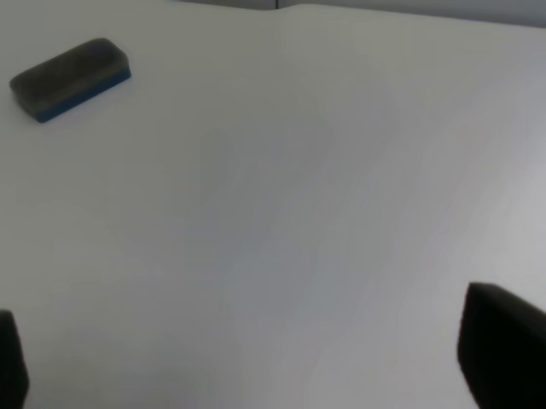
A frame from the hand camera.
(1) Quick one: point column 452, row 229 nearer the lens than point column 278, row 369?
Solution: No
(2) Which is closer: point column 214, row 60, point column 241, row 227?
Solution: Point column 241, row 227
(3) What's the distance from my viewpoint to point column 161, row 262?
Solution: 38.5 cm
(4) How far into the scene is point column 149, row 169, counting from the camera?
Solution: 43.7 cm
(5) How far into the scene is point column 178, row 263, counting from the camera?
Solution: 38.4 cm
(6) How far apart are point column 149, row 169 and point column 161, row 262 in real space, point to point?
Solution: 9.2 cm
